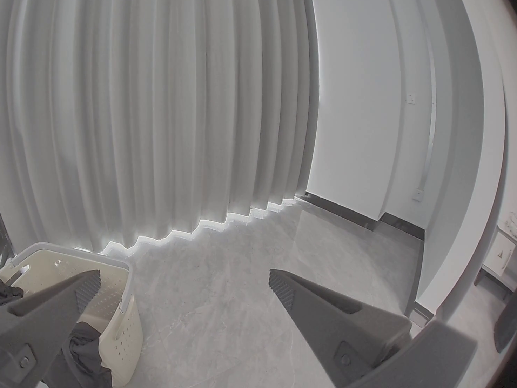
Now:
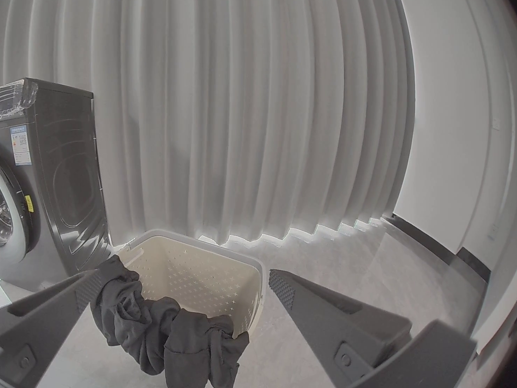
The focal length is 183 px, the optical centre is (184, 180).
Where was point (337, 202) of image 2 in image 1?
[243, 189]
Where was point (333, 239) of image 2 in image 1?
[246, 225]
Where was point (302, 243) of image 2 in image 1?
[213, 233]
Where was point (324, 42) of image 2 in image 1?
[216, 37]
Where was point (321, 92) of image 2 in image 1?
[212, 86]
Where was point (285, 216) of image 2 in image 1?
[189, 210]
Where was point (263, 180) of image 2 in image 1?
[158, 178]
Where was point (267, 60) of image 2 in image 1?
[150, 58]
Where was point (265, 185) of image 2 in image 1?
[161, 183]
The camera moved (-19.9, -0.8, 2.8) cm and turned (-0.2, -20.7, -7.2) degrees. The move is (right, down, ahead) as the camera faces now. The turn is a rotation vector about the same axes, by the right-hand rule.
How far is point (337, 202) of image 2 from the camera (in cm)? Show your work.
Same point in image 1: (243, 189)
Lens distortion: too large to triangulate
Depth by eye ≈ 97.1 cm
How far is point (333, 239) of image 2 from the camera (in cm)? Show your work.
Same point in image 1: (246, 225)
Lens distortion: too large to triangulate
Depth by eye ≈ 98.0 cm
